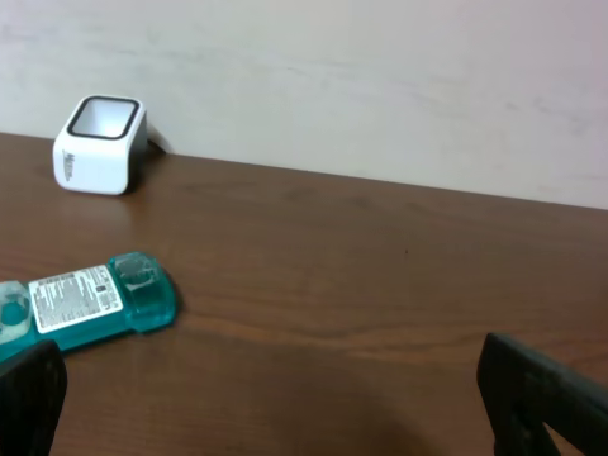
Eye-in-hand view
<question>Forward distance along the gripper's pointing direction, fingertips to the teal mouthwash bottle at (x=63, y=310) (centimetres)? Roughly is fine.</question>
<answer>approx. 16 centimetres</answer>
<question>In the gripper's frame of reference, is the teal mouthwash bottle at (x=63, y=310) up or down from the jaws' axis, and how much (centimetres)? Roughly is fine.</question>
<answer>down by 10 centimetres</answer>
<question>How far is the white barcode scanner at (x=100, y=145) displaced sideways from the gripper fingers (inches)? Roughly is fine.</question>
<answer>left by 7 inches</answer>
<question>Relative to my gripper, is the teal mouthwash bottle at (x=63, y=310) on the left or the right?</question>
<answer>left</answer>
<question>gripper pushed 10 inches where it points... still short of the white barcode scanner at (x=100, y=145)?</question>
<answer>yes</answer>
